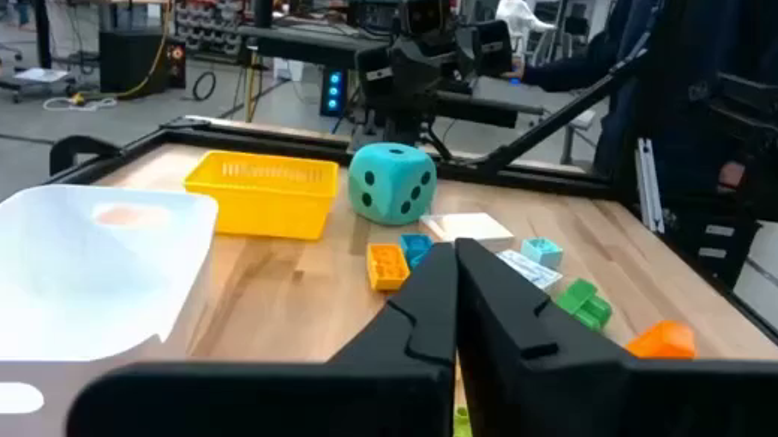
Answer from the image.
Horizontal alignment with the yellow bin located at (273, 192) requires moving which way, left or right? left
How far is the block located at (665, 343) from my fingertips? Use metres. ~0.277 m
Distance from the jaw tips to the teal die located at (392, 172) along the approach axis? Use metres. ~0.421 m
Do you know how far the fingertips are from the white tray located at (66, 280)? Use metres. ~0.385 m
How far do the fingertips need to slide left or right to match up with the teal die located at (392, 172)? Use metres. 0.026 m left
Forward gap along the gripper's axis between gripper tips and the yellow bin? Use metres. ~0.349 m
